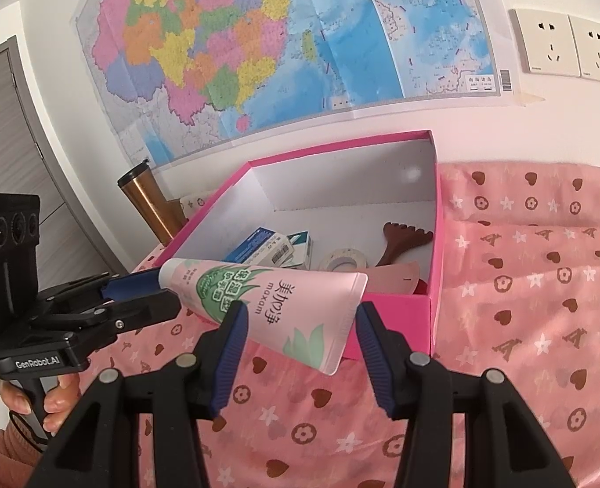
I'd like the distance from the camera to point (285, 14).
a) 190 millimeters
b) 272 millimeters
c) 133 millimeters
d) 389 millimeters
b
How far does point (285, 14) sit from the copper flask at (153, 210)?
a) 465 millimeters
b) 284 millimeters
a
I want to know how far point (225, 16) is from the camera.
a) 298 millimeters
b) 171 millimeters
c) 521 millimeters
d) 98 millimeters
a
